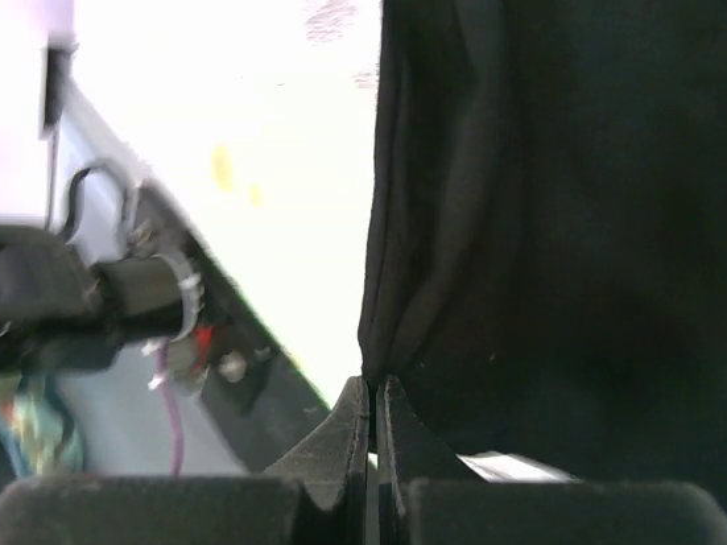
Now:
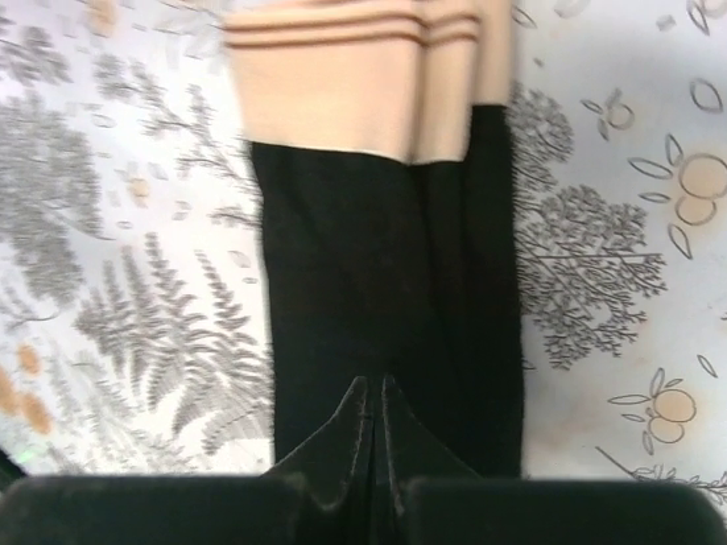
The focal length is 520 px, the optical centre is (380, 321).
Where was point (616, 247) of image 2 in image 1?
out of view
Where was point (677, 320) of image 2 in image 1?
out of view
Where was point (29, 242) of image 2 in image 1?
out of view
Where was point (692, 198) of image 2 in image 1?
out of view
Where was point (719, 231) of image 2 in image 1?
out of view
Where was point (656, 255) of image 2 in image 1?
out of view
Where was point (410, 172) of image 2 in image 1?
out of view
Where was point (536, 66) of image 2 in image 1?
out of view
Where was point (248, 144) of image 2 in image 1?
out of view
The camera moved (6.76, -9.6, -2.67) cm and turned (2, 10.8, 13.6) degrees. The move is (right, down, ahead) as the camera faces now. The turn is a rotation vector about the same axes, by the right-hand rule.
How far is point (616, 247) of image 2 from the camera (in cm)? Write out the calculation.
Same point in image 1: out of view, so can't triangulate
Depth ≈ 13.5 cm
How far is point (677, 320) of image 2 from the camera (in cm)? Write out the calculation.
Same point in image 1: out of view, so can't triangulate
Depth ≈ 13.3 cm
